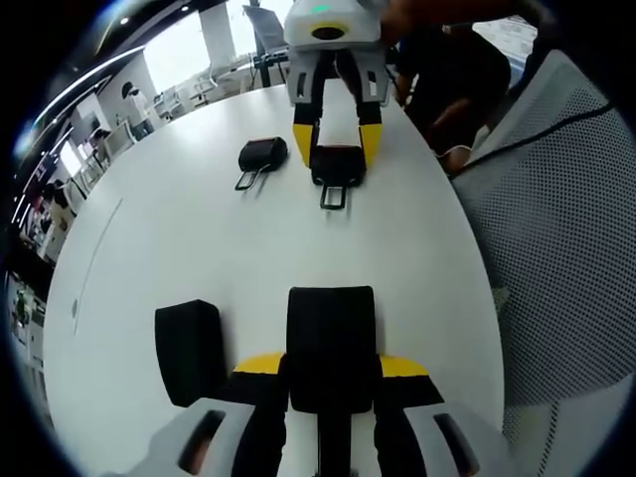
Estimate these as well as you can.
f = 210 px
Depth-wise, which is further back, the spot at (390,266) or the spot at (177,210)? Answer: spot at (177,210)
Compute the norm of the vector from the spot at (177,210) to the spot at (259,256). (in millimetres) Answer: 147
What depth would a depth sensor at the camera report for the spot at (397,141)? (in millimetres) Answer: 245
